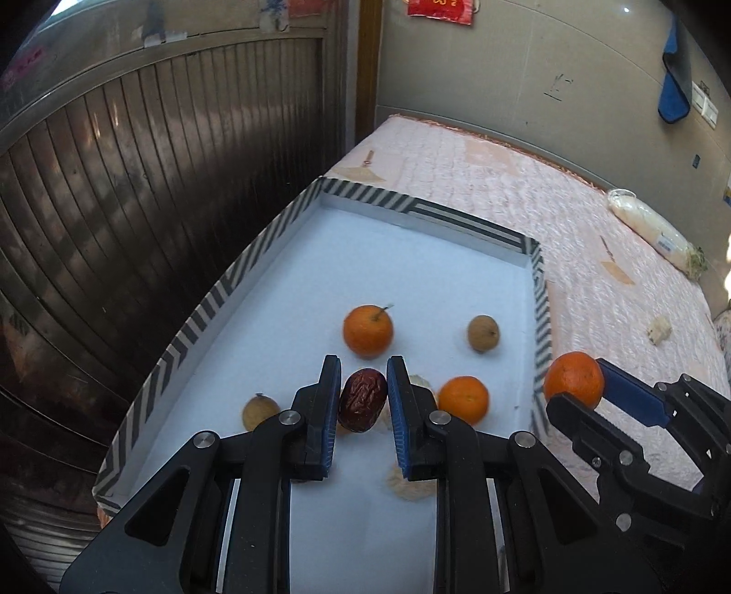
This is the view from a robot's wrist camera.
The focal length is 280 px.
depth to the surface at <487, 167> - 15.6in
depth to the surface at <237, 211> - 15.7in
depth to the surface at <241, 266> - 7.5in
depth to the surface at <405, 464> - 2.7in
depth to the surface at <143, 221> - 9.2in
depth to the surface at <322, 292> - 8.4in
